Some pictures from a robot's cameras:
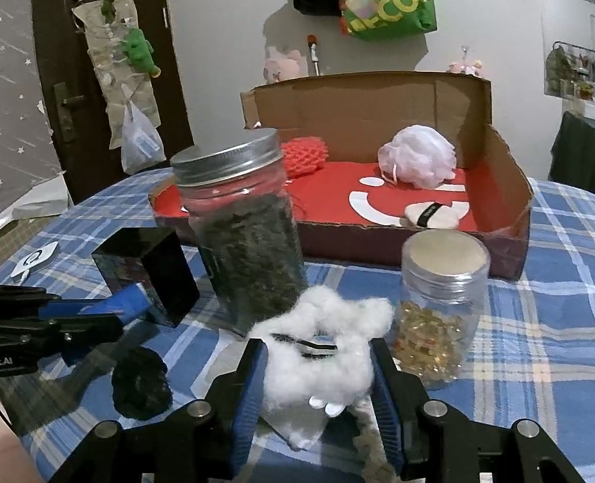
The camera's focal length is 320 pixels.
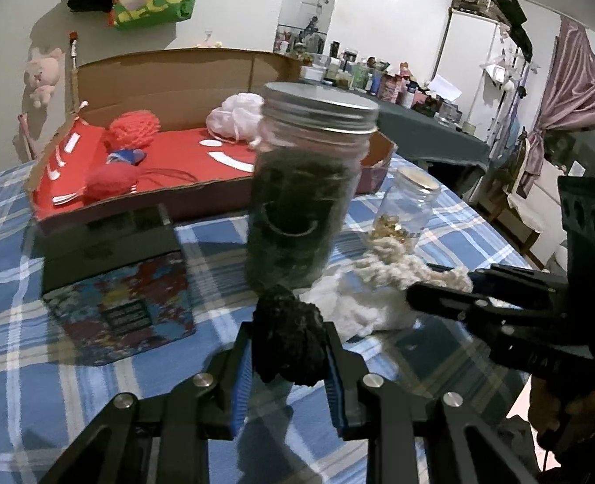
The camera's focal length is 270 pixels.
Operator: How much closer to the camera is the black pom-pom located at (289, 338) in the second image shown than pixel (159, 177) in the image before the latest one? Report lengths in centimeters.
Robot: 53.3 cm.
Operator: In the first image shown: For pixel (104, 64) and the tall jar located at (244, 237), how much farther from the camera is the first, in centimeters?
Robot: 90.5 cm.
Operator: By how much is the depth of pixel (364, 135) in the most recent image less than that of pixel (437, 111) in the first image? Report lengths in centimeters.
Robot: 27.1 cm.
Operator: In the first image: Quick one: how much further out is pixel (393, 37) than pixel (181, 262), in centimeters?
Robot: 73.1 cm.
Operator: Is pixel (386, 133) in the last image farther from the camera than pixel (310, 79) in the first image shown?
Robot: Yes.
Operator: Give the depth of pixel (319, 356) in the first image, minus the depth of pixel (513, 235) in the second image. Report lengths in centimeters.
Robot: -192.4 cm.
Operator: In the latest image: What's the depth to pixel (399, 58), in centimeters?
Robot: 144.1 cm.
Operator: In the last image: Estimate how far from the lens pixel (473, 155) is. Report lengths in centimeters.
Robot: 132.9 cm.
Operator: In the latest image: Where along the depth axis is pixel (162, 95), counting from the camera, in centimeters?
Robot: 33.3 cm.
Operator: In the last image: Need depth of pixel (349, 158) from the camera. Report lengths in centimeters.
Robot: 11.9 cm.
